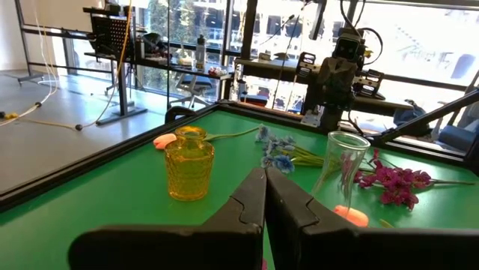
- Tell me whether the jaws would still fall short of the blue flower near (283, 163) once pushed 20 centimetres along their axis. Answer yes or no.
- Yes
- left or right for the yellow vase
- Left
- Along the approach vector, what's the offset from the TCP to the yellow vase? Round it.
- Roughly 22 centimetres
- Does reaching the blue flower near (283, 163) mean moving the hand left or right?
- Right
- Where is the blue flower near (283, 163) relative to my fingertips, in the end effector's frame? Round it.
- Right: 7 centimetres, then down: 15 centimetres, then forward: 32 centimetres
